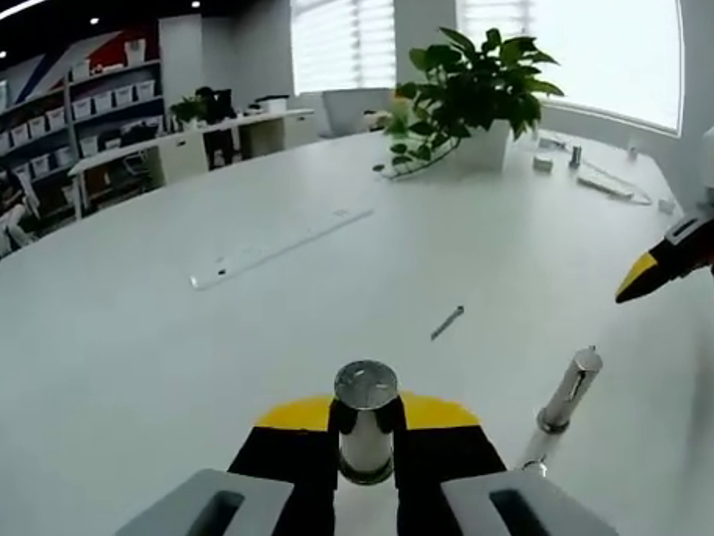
Less than 100 millimetres from the camera: is that where the loose cotter pin located at (447,322) is? Write 1 for yes and 0 for no. 0
How far does the upright metal pin located at (366,400) lie from the point of view of this shot in mm? Roughly is fine. Just the number. 96
How far off is the white power strip located at (282,246) from whoever took this picture in mm? Roughly is fine. Just the number. 436
Say which is more distant from the camera: the point at (464,328) or the point at (536,227). point at (536,227)
Let me know the depth of the point at (319,358). Answer in mm. Roughly is fine. Just the number. 263
